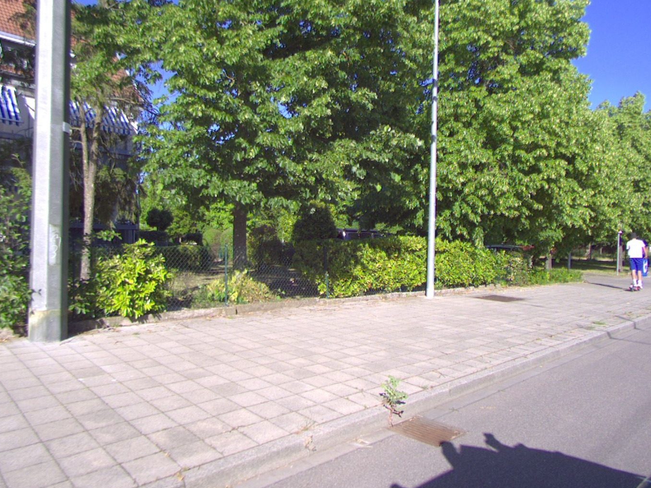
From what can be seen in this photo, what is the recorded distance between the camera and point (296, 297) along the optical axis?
10.1 m

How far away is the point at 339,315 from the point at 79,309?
428cm

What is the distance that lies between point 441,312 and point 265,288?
14.3ft

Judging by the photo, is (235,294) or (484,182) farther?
(484,182)

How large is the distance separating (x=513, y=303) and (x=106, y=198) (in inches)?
401

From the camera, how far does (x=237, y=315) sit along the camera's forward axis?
7.82 m

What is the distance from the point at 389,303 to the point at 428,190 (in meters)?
4.26

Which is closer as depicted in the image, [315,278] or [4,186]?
[4,186]

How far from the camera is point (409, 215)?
548 inches

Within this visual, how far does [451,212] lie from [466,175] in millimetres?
1292

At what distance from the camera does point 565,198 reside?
1390 cm

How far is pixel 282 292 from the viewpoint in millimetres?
10729

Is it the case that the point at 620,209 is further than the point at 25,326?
Yes

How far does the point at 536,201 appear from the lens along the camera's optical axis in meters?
16.4

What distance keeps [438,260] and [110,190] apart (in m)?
8.57

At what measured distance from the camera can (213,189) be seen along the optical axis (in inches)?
271

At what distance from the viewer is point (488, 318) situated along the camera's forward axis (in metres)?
8.97

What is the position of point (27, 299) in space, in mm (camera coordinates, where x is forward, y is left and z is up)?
(5740, 3807, -685)

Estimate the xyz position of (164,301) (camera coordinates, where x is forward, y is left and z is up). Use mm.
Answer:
(8547, 2978, -1026)

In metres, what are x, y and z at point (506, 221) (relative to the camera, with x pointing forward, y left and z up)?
(14.66, -5.31, 0.65)

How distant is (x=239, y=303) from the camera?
828 centimetres

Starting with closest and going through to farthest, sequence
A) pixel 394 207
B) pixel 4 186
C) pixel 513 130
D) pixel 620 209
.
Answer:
pixel 4 186 → pixel 513 130 → pixel 394 207 → pixel 620 209

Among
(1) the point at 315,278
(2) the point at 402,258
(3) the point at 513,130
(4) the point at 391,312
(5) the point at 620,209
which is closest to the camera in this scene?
(4) the point at 391,312
